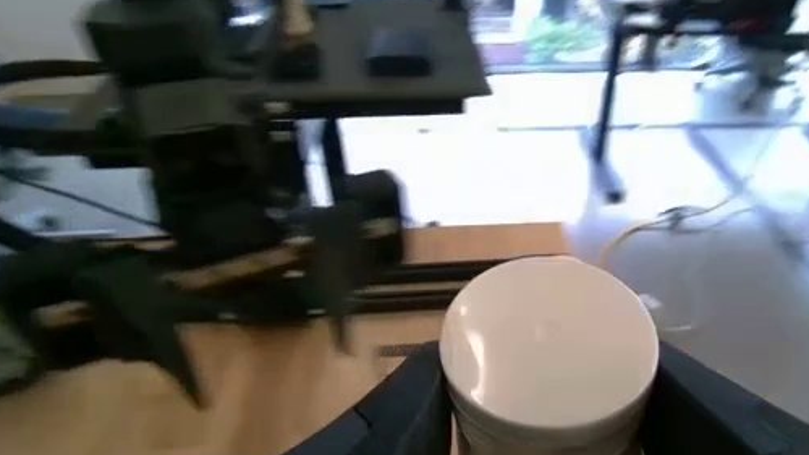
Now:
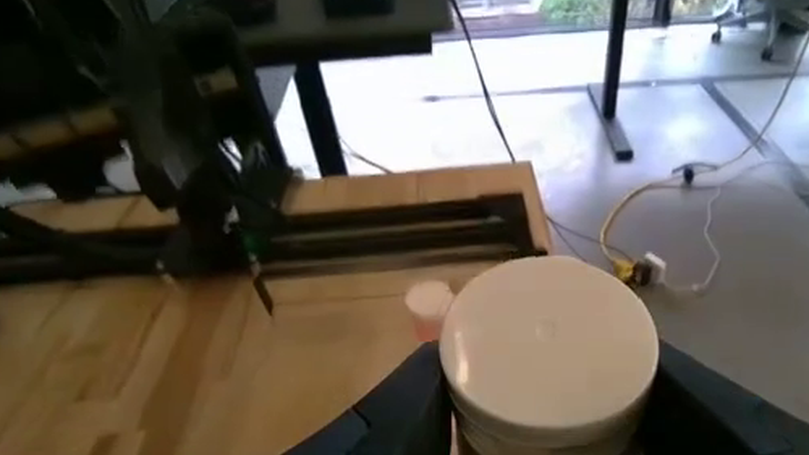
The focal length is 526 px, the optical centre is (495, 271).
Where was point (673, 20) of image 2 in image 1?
[659, 65]
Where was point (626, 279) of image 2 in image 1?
hidden
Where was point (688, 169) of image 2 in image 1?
[676, 212]
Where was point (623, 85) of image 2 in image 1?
[613, 127]
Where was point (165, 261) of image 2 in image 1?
[239, 311]
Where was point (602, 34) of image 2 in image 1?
[595, 79]
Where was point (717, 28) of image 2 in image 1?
[701, 76]
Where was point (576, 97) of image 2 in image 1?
[566, 137]
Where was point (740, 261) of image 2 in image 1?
[724, 303]
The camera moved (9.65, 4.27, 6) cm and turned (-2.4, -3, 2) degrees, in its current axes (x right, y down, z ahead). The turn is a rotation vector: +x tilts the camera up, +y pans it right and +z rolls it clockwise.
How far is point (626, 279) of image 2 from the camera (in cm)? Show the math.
Match in image 1: hidden, so can't triangulate
Depth ~ 185.9 cm
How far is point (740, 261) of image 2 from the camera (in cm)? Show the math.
Match in image 1: (724, 303)
Lens distortion: small
Corrected for the turn = (724, 303) rotated by (2.4, 3, -2) degrees = (758, 273)
Shift in x = 758 - 740 = 18 px
Pixels from centre = 758 - 495 = 263 px
Depth = (focal length * move right - pixels from centre * move ahead) / shift = (526 * 9.65 - 263 * 6) / 18 = (5075.9 - 1578) / 18 = 3497.9 / 18 = 194.3 cm
